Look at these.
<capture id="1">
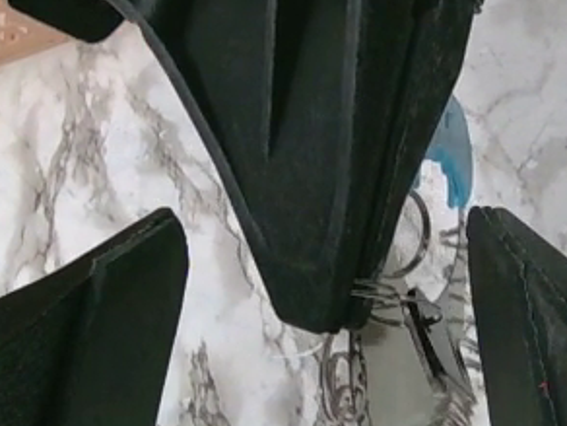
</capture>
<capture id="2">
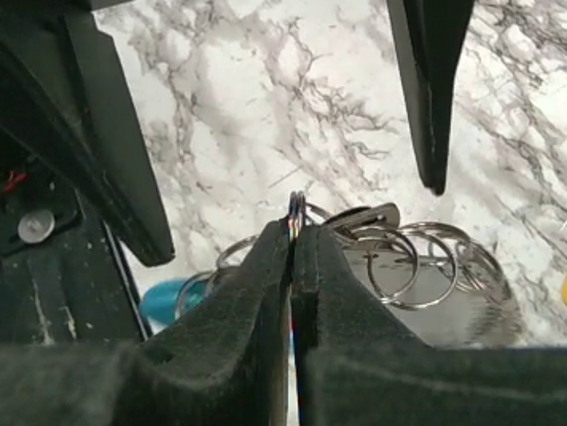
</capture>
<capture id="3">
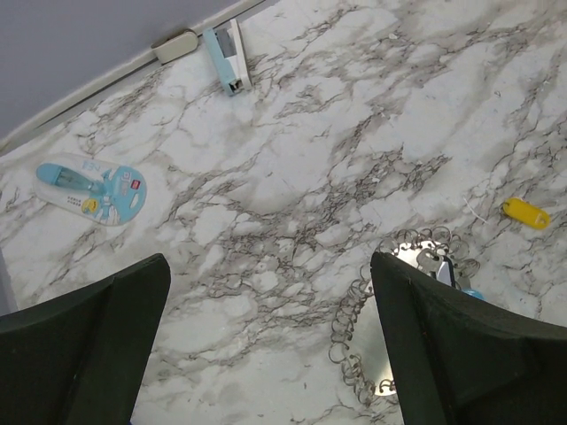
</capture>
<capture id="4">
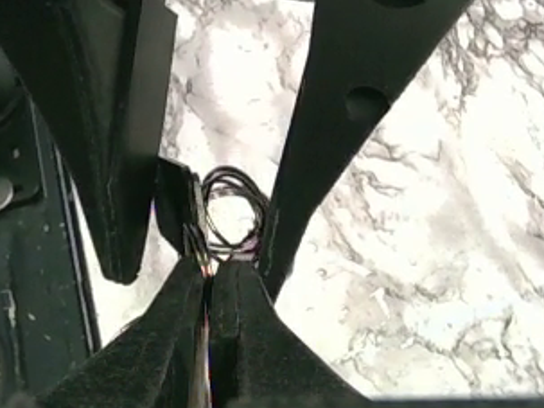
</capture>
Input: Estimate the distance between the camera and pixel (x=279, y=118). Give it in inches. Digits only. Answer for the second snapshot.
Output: 20.6
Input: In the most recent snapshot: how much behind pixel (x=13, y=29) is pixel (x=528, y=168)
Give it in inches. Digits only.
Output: 14.2
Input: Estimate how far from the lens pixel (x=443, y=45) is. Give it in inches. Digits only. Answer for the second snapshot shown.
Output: 5.6
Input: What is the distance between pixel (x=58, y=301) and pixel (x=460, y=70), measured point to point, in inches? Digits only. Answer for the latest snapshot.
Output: 13.0
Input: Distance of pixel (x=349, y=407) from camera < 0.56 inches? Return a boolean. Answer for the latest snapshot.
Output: False
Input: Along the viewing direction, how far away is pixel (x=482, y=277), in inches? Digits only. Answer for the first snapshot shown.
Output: 5.2
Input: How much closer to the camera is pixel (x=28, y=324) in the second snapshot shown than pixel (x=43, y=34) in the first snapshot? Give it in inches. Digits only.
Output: 4.5
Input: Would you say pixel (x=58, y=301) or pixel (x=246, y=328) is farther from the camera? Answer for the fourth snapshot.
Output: pixel (x=58, y=301)
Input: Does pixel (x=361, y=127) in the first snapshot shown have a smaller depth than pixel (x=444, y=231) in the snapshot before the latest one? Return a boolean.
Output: True
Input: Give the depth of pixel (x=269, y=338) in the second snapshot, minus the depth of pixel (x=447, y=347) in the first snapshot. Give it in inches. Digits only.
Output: -3.2
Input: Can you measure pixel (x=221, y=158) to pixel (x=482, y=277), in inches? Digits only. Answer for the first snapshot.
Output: 2.5
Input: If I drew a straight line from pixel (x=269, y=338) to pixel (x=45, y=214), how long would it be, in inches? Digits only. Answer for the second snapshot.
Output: 18.9
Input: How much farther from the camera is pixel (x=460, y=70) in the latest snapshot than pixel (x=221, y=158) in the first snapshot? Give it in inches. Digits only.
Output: 14.2
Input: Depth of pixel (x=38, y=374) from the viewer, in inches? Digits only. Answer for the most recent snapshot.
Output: 17.2
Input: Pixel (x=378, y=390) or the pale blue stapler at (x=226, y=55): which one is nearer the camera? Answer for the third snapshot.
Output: pixel (x=378, y=390)
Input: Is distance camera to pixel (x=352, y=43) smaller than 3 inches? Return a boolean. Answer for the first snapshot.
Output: False
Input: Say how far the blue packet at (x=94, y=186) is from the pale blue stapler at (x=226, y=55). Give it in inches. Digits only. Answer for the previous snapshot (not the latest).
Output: 9.7
